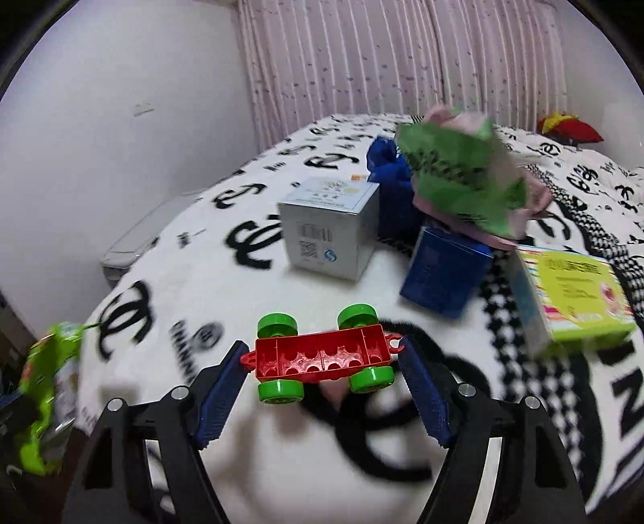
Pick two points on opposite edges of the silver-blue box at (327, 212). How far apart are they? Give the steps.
Real span ≈ 8.1 cm
Edge pixels: (327, 276), (328, 178)
Span in the image = √((328 - 327)² + (276 - 178)²) = 98 px
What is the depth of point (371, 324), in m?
0.115
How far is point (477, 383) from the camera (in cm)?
11.7
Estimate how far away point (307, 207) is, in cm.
16.5
